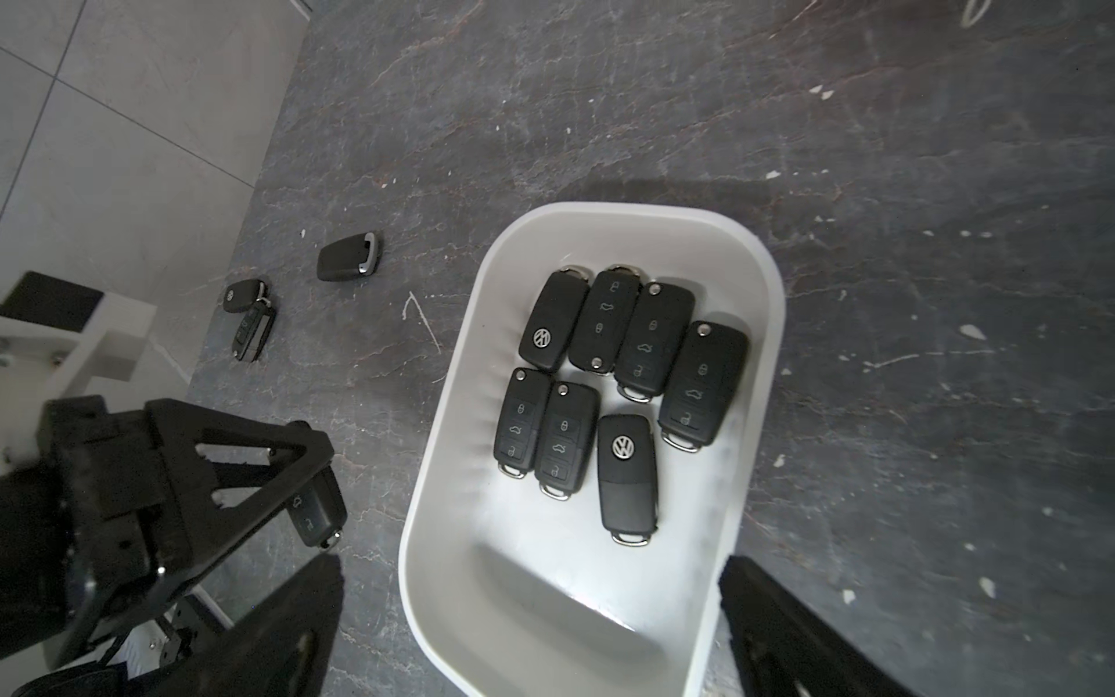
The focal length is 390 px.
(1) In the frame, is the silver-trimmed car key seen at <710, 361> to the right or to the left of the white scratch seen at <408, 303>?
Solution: Right
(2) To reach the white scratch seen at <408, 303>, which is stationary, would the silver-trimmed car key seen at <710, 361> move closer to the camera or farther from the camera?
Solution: Farther
